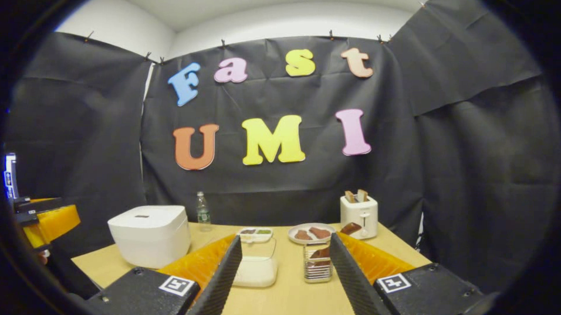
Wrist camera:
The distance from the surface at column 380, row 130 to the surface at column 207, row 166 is one hundred five centimetres.
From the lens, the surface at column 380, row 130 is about one hundred one centimetres away.
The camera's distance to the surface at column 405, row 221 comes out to ninety-five centimetres.
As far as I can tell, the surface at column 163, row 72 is one hundred fourteen centimetres from the camera.
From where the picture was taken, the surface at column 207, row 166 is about one hundred six centimetres away.
